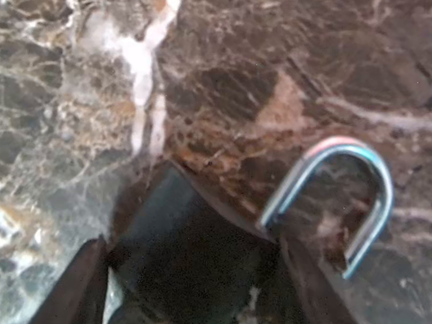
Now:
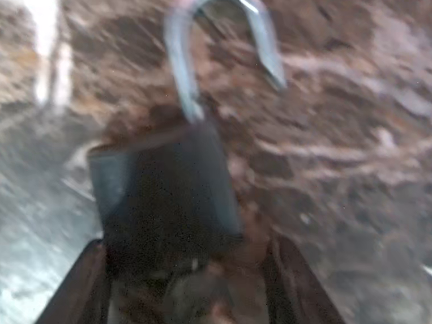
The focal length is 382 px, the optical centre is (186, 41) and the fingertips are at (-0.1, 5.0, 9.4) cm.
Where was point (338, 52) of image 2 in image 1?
out of view
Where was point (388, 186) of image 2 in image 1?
out of view
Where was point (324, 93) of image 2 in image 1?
[424, 153]
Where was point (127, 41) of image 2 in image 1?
[221, 94]
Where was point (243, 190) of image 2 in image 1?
[337, 250]
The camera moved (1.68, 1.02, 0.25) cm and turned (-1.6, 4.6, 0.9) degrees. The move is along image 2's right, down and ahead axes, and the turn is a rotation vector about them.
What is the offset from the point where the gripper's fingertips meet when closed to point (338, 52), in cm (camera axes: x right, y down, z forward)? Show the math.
Same point in image 1: out of view, so can't triangulate
Estimated depth ≈ 9.9 cm
Right of the camera = (x − centre x) × depth ÷ focal length = (338 − 186) × 9.9 ÷ 382 = 3.9 cm
Down from the camera = (y − centre y) × depth ÷ focal length = (52 − 41) × 9.9 ÷ 382 = 0.3 cm
From the fingertips = (right, down, depth) − fingertips = (3.9, 0.3, 9.9) − (-0.1, 5.0, 9.4) = (4.0, -4.7, 0.5) cm
Between the fingers? no
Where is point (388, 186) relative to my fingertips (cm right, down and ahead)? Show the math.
Same point in image 1: out of view, so can't triangulate
Estimated depth ≈ 9.8 cm
Right of the camera ≈ 5.2 cm
Down from the camera ≈ 3.5 cm
From the fingertips = (right, down, depth) − fingertips = (5.2, 3.5, 9.8) − (-0.1, 5.0, 9.4) = (5.3, -1.5, 0.4) cm
Between the fingers? no
